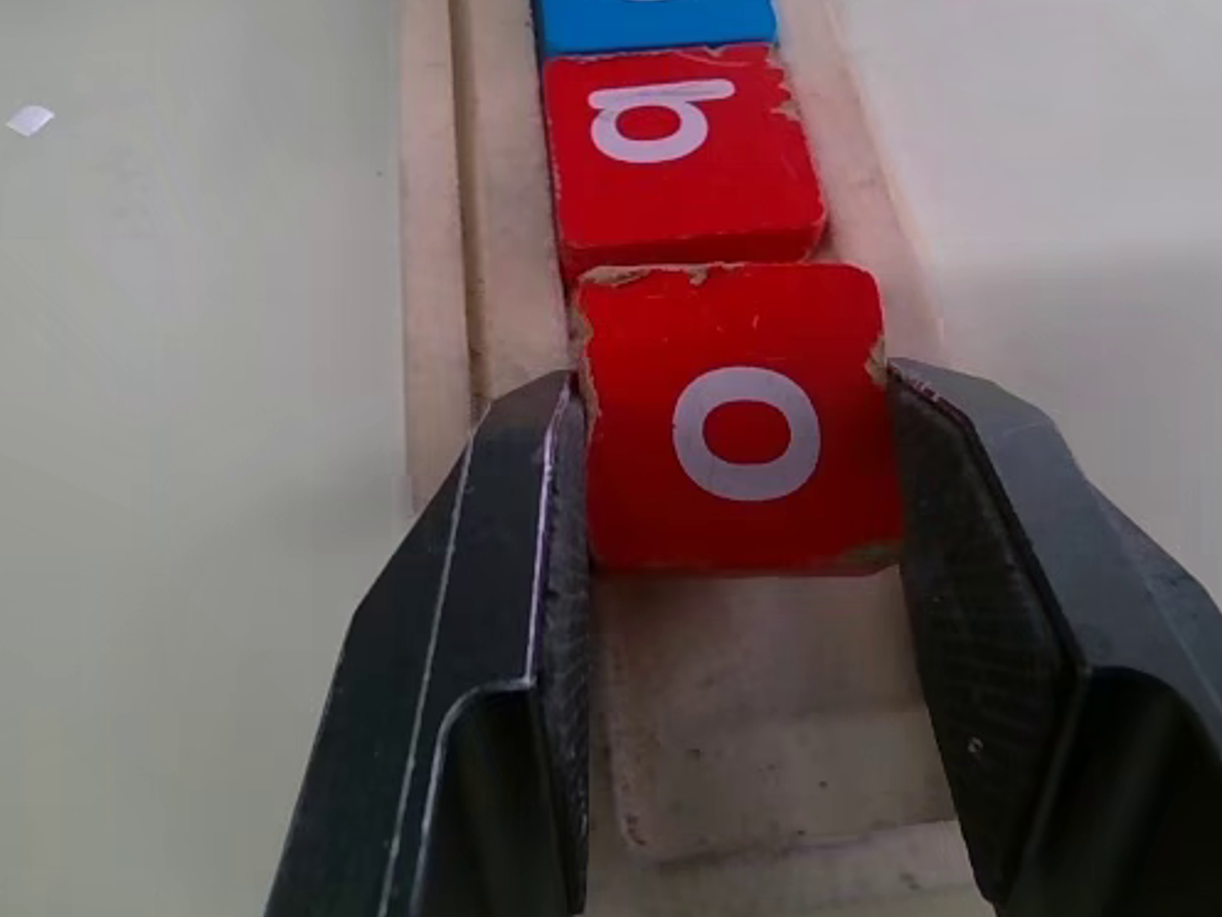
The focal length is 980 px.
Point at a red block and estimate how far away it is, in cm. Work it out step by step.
Position in the image: (735, 380)
Edge pixels: (729, 267), (749, 572)
Apparent size = √((749 − 729)² + (572 − 267)²) = 306 px
Physical size ≈ 3.1 cm
Depth = focal length × physical size / apparent size = 980 × 3.1 / 306 = 9.9 cm
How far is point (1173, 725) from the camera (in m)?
0.056
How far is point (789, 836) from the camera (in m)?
0.089
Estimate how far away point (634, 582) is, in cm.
9.9
